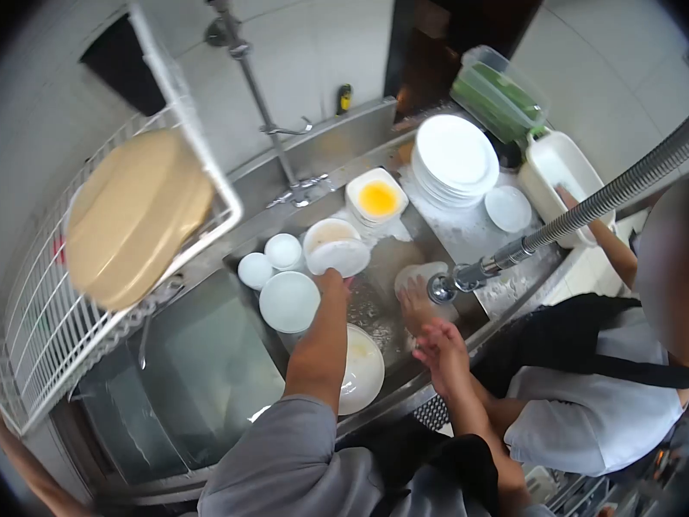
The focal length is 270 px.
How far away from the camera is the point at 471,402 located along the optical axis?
358mm

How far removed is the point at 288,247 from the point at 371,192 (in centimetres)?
30.1

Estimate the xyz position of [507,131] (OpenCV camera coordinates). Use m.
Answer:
(0.574, -0.456, 0.733)

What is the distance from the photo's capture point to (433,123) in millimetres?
603

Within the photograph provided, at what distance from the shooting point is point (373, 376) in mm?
615

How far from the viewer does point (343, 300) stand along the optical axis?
0.620m

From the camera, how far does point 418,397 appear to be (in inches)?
21.99

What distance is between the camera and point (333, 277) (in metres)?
0.650

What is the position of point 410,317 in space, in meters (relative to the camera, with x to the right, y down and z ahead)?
(0.164, 0.146, 0.631)

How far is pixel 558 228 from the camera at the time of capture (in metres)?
0.176

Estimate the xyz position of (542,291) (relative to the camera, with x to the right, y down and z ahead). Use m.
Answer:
(0.563, 0.090, 0.597)

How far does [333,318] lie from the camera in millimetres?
546

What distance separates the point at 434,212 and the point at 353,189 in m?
0.239

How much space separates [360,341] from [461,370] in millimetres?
331

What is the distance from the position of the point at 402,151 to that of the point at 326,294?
50.3 cm

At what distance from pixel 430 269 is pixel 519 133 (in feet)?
2.037

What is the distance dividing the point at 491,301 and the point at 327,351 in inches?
19.51

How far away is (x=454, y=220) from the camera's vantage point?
0.711 m
